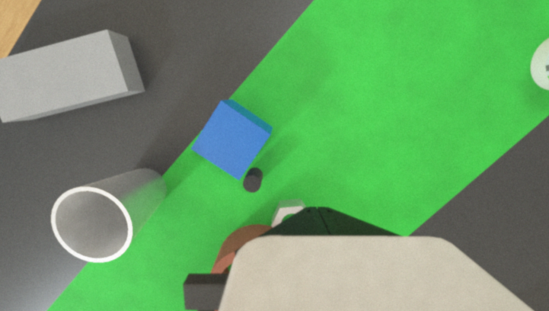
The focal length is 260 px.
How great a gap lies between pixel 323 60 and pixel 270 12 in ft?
0.22

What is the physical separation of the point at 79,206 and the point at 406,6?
0.35 meters

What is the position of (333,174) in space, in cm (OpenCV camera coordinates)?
(6.3, 2.0, 28.5)

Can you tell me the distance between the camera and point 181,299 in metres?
0.33

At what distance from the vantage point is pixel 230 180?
0.29m

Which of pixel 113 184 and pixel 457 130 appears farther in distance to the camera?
pixel 457 130

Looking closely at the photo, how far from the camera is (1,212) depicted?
1.011ft

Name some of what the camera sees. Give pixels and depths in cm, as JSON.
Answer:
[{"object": "block", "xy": [62, 76], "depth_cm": 24.0}, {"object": "cube", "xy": [232, 138], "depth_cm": 22.8}, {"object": "cap", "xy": [253, 180], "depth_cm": 25.8}, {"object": "cup", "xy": [102, 219], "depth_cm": 25.3}]

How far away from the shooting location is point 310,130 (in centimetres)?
27.5

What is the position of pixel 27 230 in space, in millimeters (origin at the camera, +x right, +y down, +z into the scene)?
(-290, 88, 313)

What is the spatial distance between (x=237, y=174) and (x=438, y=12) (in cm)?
24.0

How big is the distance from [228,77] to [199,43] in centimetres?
4.2

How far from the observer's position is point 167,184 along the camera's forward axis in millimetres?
294

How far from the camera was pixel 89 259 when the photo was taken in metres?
0.22

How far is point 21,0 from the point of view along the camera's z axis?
38.06 inches

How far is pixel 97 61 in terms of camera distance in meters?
0.24

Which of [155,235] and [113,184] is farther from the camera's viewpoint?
[155,235]
